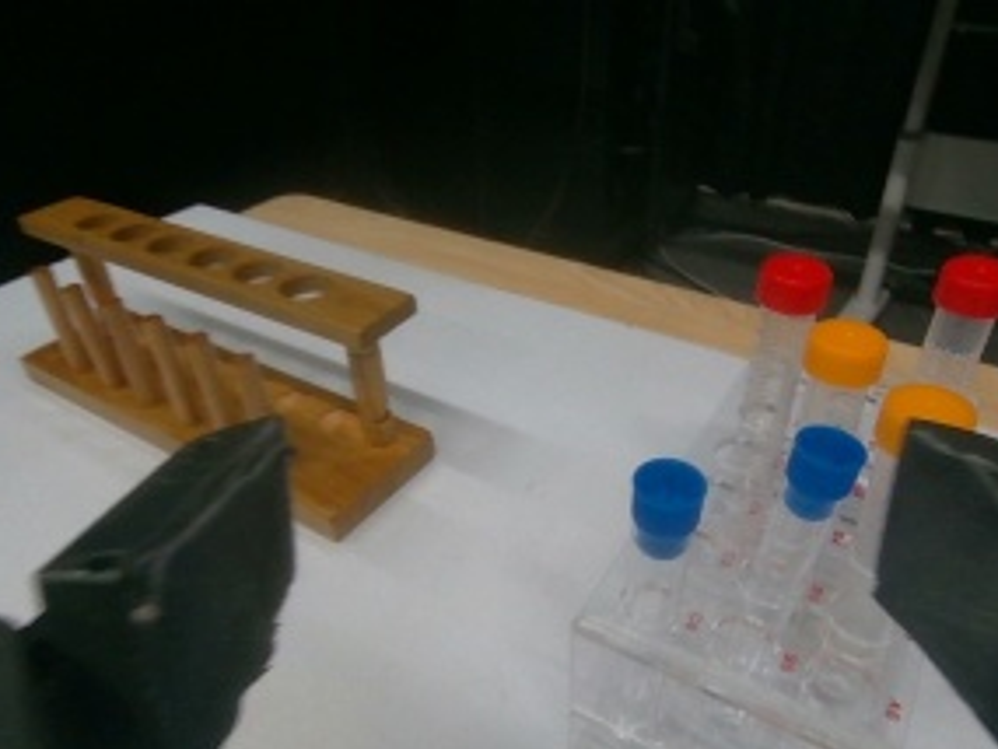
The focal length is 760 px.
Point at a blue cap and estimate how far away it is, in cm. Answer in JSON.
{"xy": [667, 481], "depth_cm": 16.9}
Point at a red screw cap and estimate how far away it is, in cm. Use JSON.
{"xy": [793, 288], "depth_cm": 22.5}
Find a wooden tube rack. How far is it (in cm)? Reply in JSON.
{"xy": [141, 372], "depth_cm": 36.7}
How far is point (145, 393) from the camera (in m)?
0.374
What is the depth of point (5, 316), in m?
0.494
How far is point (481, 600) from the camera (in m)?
0.292
